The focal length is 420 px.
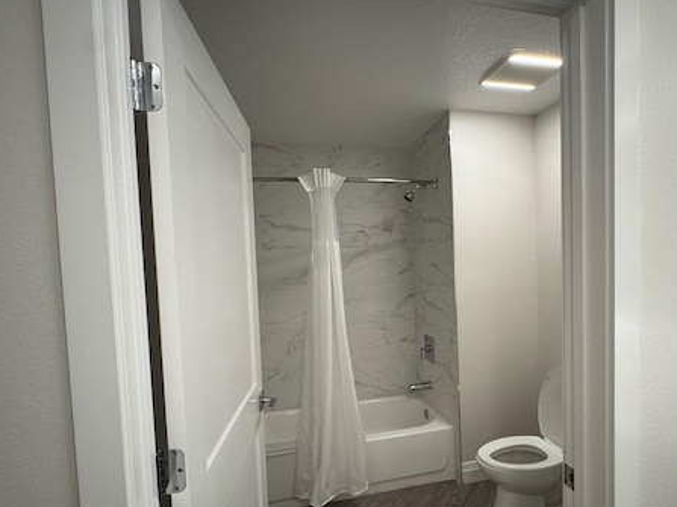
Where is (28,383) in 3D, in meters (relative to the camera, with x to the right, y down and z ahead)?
(-0.46, 0.20, 0.67)

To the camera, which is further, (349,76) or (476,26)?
(349,76)

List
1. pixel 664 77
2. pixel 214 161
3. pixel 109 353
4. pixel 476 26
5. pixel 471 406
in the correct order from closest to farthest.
pixel 109 353 < pixel 664 77 < pixel 214 161 < pixel 476 26 < pixel 471 406

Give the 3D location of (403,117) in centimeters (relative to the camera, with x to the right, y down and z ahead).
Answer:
(41, -82, 263)

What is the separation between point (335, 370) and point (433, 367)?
2.92 ft

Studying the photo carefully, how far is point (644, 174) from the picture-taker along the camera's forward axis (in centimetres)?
86

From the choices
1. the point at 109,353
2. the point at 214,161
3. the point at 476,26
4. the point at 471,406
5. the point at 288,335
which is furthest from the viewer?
the point at 288,335

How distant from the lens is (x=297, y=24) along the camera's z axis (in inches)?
63.6

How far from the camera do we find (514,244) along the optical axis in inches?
103

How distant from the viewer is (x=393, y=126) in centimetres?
280

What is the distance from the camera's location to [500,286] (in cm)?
259

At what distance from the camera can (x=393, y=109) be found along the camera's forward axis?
250 cm

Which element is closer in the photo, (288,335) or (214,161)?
(214,161)

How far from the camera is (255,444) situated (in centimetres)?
145

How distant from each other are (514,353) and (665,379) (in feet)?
5.90

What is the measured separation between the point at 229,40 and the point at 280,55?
21 centimetres

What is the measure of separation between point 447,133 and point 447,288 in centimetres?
95

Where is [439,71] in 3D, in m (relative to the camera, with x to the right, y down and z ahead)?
(0.48, -0.84, 1.99)

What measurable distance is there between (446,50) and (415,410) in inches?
94.6

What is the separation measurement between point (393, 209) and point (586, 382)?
2476mm

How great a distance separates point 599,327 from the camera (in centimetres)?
86

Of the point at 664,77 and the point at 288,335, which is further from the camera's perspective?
the point at 288,335

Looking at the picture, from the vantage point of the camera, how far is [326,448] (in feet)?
7.66
